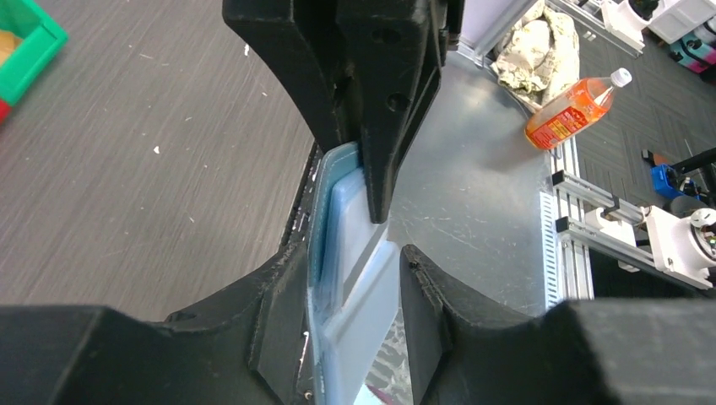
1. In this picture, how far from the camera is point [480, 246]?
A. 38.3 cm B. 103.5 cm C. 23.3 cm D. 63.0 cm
D
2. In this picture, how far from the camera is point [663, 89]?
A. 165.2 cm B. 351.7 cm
B
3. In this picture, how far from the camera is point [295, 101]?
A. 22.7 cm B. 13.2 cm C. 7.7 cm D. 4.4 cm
B
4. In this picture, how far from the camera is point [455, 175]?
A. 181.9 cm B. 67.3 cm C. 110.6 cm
B
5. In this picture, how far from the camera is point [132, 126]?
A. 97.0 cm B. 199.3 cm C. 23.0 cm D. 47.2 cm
D
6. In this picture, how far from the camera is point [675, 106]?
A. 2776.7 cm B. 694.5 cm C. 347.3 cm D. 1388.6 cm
C
